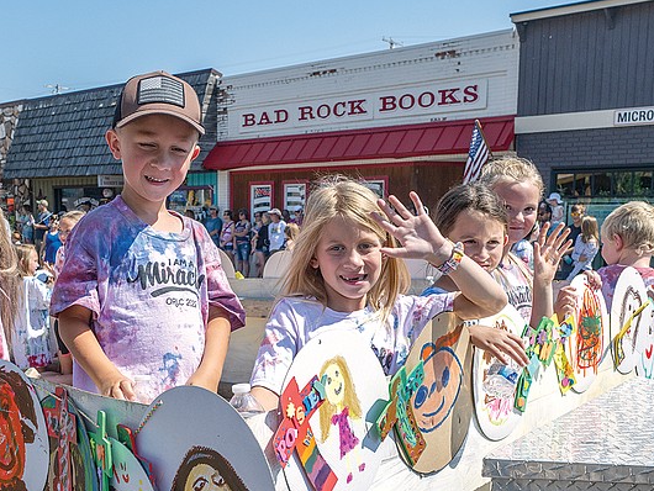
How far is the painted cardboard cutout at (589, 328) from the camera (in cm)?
276.6
